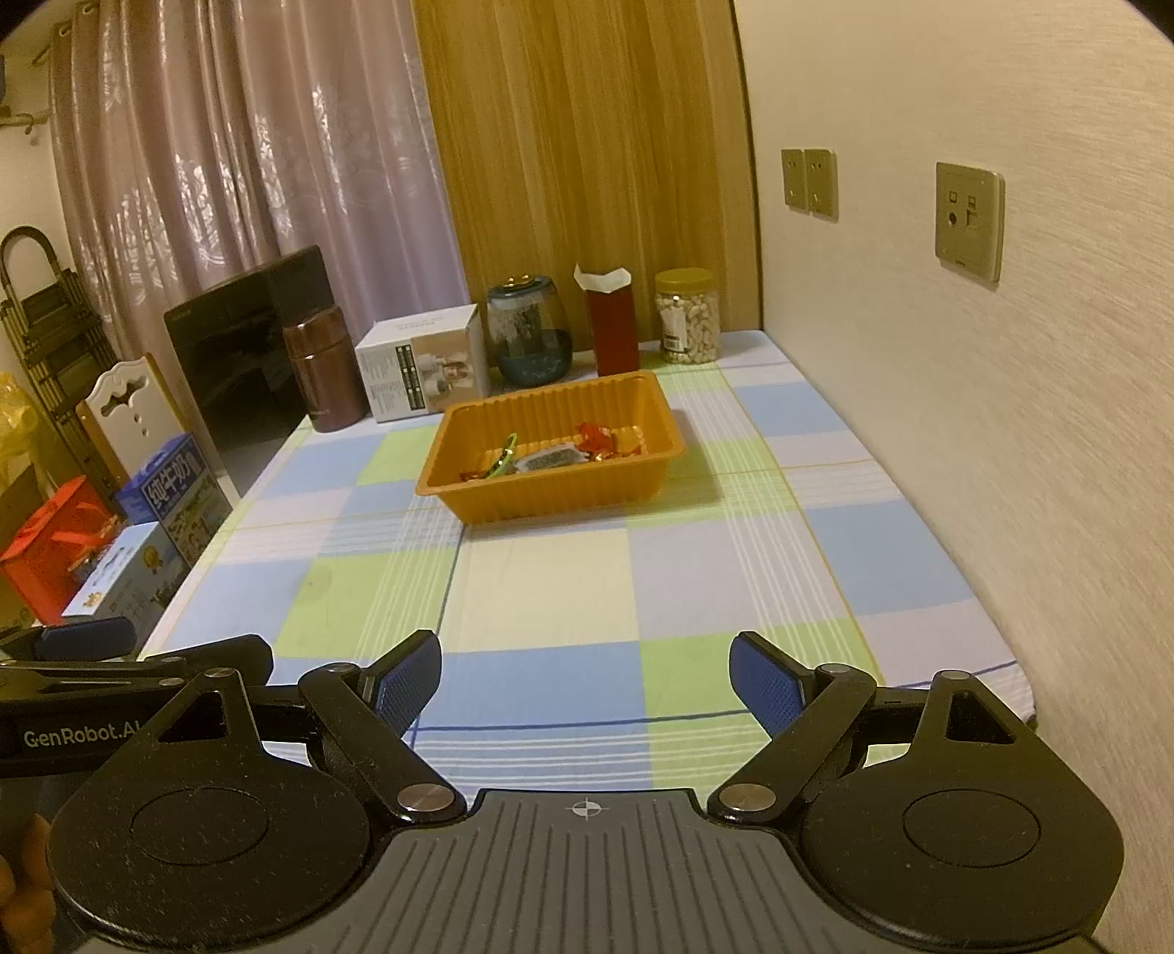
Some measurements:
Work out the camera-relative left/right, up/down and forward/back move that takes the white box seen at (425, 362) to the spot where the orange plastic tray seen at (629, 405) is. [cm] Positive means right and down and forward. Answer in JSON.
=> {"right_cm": 29.9, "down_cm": 8.9, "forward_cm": -9.6}
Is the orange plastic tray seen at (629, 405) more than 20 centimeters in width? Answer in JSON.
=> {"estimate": true}
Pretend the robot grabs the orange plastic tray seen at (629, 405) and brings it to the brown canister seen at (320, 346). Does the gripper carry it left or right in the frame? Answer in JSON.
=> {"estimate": "left"}
